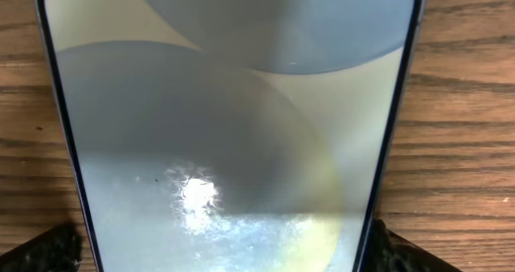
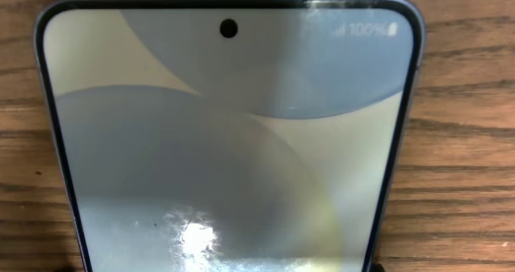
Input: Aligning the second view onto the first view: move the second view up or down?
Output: Up.
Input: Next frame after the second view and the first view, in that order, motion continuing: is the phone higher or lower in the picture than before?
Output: Higher.
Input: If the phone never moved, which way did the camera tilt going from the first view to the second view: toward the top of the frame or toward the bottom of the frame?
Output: Toward the top of the frame.
